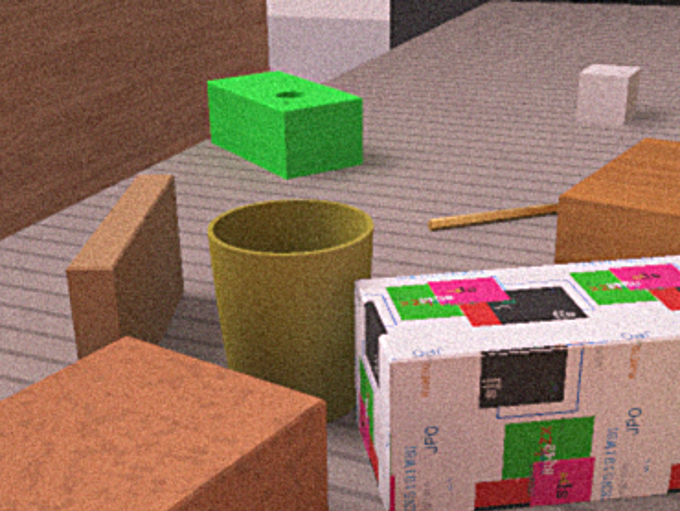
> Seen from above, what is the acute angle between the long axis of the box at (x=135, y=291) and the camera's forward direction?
Approximately 3°.
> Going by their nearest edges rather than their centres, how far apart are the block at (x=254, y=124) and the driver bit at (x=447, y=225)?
Approximately 4 in.
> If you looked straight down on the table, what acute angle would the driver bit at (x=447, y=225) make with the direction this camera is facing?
Approximately 72°.
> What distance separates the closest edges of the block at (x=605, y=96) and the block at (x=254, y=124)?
Approximately 6 in.
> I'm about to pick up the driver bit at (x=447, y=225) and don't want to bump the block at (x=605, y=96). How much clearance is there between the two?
Approximately 7 in.
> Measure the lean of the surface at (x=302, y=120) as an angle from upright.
Approximately 0°.
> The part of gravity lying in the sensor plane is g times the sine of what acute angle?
Approximately 69°.
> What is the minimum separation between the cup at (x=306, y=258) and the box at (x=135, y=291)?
Approximately 1 in.
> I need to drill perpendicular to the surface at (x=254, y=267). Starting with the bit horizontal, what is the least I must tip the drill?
Approximately 2°.
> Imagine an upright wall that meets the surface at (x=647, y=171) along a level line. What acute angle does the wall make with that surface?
Approximately 90°.
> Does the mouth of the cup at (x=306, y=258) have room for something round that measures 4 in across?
No.
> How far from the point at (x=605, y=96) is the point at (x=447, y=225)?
Approximately 9 in.
